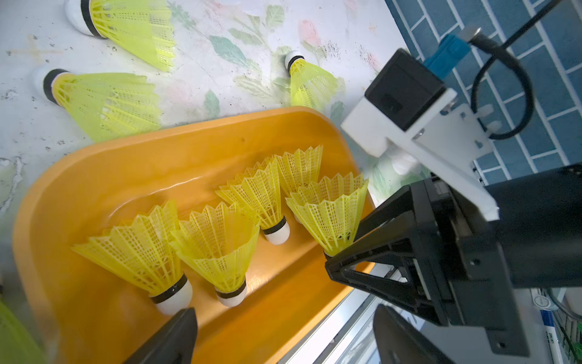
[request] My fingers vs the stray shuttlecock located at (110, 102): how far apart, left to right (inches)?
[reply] Left 5.1 in
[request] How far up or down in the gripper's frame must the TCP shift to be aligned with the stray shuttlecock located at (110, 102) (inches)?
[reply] Up 3.0 in
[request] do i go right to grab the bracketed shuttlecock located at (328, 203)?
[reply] Yep
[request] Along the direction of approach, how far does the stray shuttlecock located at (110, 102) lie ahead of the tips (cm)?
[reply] About 10.2 cm
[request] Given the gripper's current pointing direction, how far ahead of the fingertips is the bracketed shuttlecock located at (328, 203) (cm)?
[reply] About 6.7 cm
